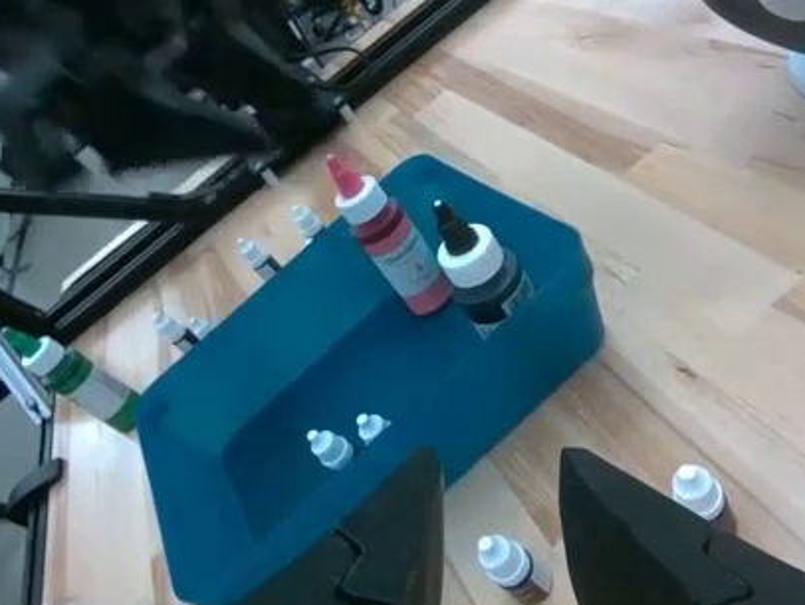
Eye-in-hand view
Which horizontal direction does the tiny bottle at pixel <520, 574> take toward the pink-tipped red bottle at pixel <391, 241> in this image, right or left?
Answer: Left
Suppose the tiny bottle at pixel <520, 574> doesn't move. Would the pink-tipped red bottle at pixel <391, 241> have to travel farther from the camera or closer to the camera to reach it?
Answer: Closer
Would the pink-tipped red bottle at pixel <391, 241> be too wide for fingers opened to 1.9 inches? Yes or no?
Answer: No
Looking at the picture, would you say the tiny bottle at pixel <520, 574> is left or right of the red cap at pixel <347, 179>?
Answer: Right
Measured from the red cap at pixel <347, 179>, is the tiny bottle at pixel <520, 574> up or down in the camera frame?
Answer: Down
